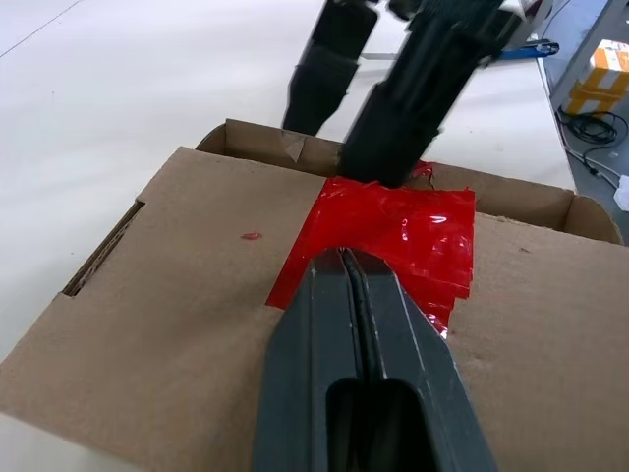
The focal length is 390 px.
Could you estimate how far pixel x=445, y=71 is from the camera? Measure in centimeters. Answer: ~12.0 centimeters
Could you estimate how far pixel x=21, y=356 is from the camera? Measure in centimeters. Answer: ~9.0 centimeters
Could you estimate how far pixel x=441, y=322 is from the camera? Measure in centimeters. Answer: ~9.3 centimeters
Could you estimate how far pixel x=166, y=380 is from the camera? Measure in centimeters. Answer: ~8.8 centimeters
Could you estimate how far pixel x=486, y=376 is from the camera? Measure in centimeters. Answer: ~8.7 centimeters
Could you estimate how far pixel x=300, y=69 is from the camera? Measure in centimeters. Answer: ~17.3 centimeters
